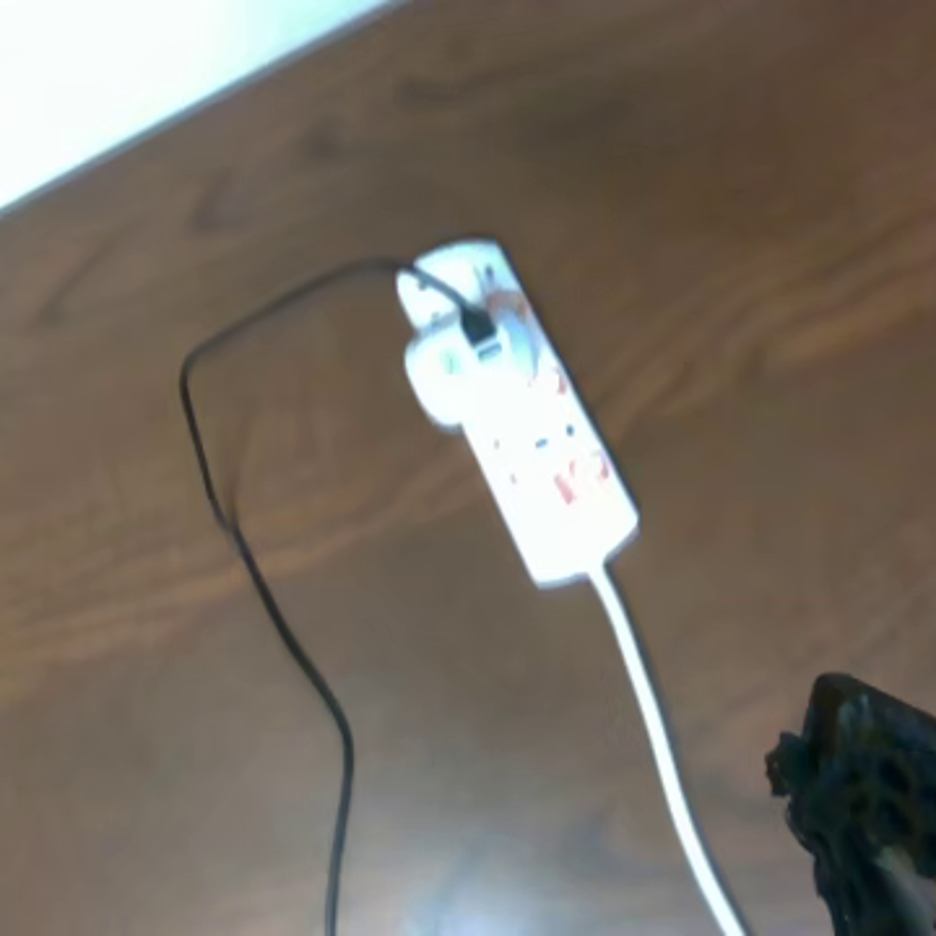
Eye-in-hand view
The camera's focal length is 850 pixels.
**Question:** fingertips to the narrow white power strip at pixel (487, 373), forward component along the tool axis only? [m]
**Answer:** 0.369 m

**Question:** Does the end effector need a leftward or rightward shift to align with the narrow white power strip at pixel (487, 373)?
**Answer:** right

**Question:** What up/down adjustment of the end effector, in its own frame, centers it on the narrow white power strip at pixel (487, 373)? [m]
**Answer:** down 0.075 m

